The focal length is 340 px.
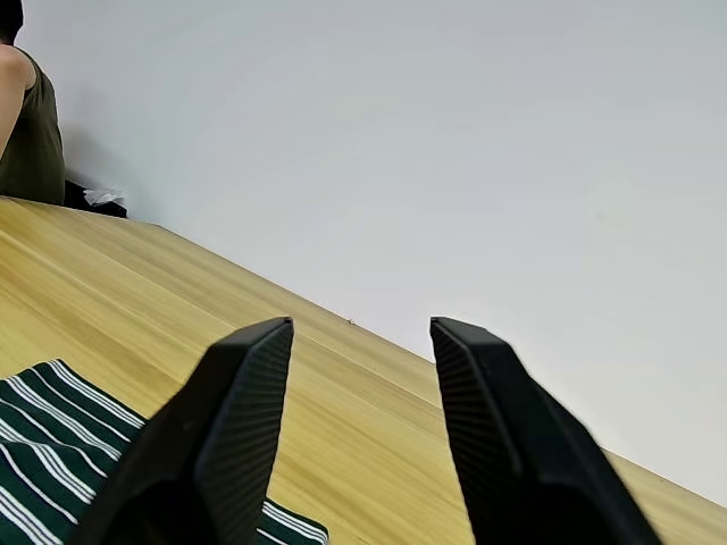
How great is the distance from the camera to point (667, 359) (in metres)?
0.616

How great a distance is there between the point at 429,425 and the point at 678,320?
49.1cm

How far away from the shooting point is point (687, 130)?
1.852ft

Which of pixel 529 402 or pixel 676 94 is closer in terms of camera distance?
pixel 529 402

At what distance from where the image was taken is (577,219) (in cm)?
63.7

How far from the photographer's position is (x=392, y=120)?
725mm

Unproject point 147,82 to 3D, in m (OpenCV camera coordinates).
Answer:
(-0.590, -0.576, 0.935)

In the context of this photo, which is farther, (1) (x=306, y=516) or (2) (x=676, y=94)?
(2) (x=676, y=94)

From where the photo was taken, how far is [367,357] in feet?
2.147

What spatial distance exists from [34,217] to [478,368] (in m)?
0.905

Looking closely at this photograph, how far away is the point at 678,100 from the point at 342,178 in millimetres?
615

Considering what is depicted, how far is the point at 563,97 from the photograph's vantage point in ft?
2.028

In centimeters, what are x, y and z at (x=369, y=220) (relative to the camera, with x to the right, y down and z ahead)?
(1.2, -16.4, 77.2)

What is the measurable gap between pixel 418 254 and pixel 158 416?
709 mm

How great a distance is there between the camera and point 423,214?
0.731m

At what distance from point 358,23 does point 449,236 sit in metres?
0.484

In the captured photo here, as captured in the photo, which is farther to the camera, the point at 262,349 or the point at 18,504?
the point at 18,504

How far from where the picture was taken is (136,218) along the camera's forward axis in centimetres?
102.2

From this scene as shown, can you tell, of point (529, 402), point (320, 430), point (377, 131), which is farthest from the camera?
point (377, 131)

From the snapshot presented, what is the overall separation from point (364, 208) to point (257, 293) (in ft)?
0.991

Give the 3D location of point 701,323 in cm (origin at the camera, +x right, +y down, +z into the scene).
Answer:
(58.3, 5.0, 59.1)

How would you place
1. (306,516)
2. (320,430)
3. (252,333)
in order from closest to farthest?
1. (252,333)
2. (306,516)
3. (320,430)

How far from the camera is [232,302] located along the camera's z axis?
64.7 cm
